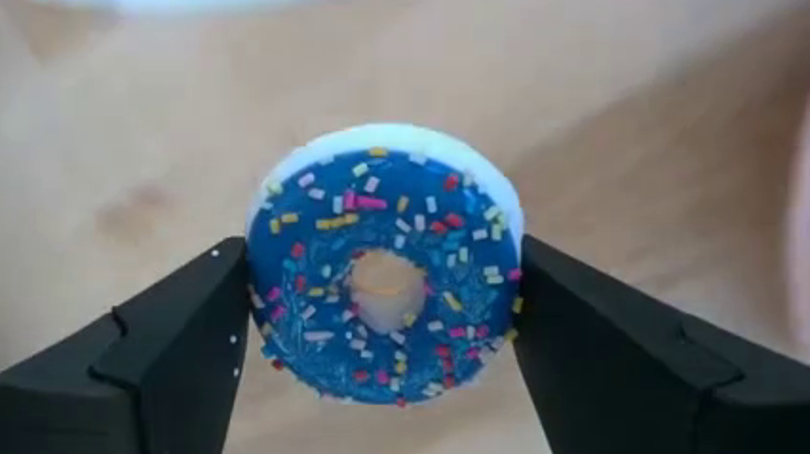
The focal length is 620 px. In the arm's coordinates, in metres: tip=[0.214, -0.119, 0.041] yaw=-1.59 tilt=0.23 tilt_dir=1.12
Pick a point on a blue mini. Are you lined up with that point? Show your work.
Blue mini: pixel (383, 291)
Where the gripper would land: (382, 268)
Gap right in the picture ≈ 0.001 m
Gap up in the picture ≈ 0.002 m
Picture right, in the arm's axes = (cos(yaw), sin(yaw)) = (cos(-1.59), sin(-1.59)) = (-0.019, -1.000)
Picture up, in the arm's axes = (-sin(yaw), cos(yaw)) = (1.000, -0.019)
Move = gap right × picture right + gap up × picture up = 0.001 × (-0.019, -1.000) + 0.002 × (1.000, -0.019) = (0.002, -0.001) m
Goal = tip + move = (0.214, -0.119) + (0.002, -0.001) = (0.216, -0.120) m
Length of the move = √(0.002² + (-0.001)²) = 0.002 m
Lined up (within 0.02 m)? 0.002 < 0.02, so yes
